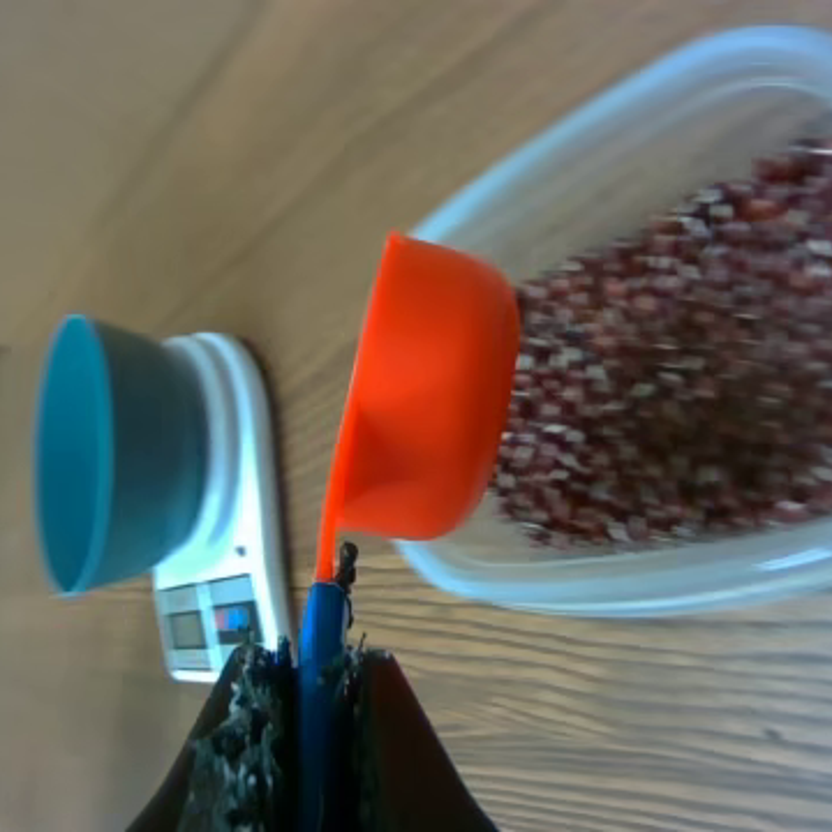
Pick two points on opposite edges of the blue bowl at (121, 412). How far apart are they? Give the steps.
Real span ~ 13.8 cm
Edge pixels: (120, 329), (120, 578)
Apparent span = 578 - 329 = 249 px
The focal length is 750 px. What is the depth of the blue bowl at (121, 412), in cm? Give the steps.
Distance = focal length * real span / apparent span = 750 * 13.8 / 249 = 41.6 cm
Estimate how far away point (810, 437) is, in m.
0.182
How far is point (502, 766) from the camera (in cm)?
29.0
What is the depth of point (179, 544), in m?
0.437
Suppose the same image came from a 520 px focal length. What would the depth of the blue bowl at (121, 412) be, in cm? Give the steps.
Distance = focal length * real span / apparent span = 520 * 13.8 / 249 = 28.8 cm
